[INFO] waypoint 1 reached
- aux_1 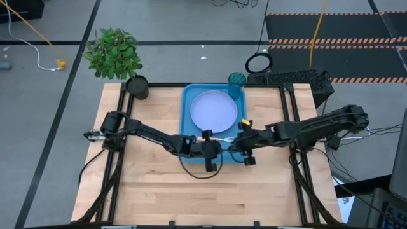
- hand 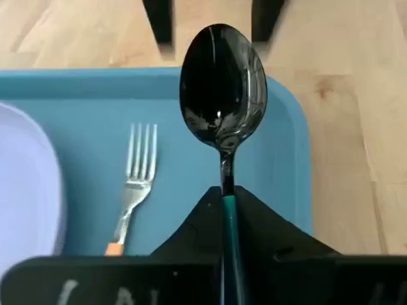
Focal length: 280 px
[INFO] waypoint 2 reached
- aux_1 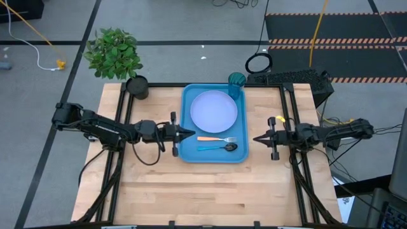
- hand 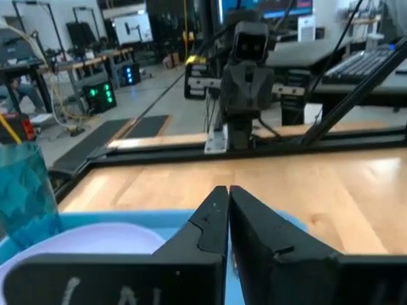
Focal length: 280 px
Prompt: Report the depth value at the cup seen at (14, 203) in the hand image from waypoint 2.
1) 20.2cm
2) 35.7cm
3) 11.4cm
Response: 2)

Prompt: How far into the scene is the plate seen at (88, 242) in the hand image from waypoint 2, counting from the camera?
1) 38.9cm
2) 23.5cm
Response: 1)

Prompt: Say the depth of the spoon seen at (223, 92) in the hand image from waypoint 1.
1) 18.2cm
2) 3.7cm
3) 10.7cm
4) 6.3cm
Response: 3)

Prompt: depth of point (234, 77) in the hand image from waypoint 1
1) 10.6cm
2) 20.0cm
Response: 1)

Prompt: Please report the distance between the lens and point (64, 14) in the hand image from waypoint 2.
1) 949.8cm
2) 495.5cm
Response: 2)

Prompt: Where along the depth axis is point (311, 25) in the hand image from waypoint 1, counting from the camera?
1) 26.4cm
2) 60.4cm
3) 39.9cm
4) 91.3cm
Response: 1)

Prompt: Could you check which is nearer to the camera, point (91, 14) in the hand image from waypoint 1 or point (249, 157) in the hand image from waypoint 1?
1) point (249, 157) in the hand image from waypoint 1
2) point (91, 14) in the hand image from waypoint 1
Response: 1)

